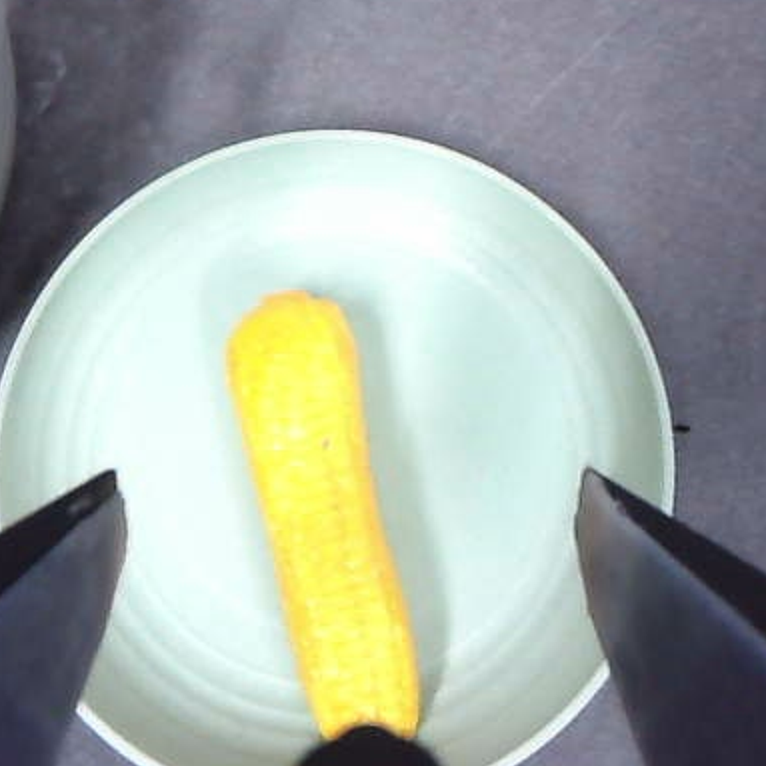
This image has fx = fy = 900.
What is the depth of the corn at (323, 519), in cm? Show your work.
True size ≈ 3.1 cm
Opposite edges: (268, 530), (376, 509)
Size in pixels = √((376 − 268)² + (530 − 509)²) = 110 px
Depth = focal length × true size ÷ size in pixels = 900 × 3.1 ÷ 110 = 25.4 cm
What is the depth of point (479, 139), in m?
0.321
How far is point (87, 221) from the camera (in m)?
0.313
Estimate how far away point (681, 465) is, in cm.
28.9
